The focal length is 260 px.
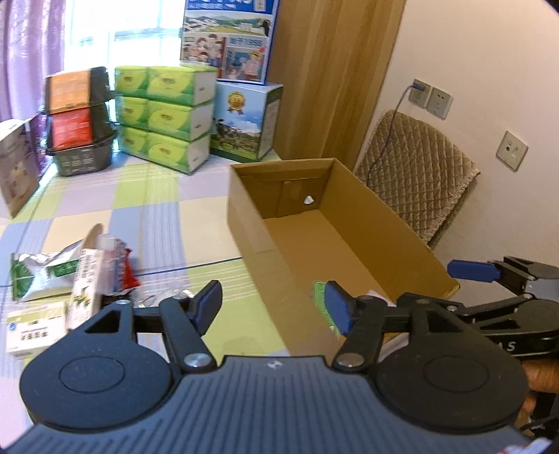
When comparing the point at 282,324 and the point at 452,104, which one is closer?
the point at 282,324

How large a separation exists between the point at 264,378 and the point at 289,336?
27.6 centimetres

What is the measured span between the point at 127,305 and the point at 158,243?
1.210 ft

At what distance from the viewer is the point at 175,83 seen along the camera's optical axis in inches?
17.96

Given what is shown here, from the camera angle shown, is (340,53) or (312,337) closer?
(312,337)

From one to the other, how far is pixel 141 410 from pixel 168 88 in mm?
571

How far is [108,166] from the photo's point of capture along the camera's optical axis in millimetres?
560

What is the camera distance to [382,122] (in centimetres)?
82.6

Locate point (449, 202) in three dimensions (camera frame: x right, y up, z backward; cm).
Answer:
(51.0, 5.8, -63.7)

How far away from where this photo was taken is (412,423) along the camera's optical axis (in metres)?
0.035

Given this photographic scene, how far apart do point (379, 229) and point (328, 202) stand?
5.74 inches

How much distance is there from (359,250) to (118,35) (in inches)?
68.72

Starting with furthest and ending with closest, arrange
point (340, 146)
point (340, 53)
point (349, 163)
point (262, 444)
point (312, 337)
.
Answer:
point (349, 163), point (340, 146), point (340, 53), point (312, 337), point (262, 444)

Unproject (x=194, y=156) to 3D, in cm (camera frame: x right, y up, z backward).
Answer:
(-18.7, 15.2, -57.4)

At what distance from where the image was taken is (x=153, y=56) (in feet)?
4.236

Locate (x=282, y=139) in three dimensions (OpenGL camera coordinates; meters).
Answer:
(0.025, 0.277, -0.849)

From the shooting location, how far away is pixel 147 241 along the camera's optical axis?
419mm

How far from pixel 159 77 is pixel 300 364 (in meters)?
0.585

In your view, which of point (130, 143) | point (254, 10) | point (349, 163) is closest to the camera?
point (254, 10)

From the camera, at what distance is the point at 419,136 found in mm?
717

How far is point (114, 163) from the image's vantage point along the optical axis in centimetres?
57.3

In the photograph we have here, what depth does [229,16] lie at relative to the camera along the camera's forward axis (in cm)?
45.1

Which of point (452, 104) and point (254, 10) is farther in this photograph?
point (452, 104)
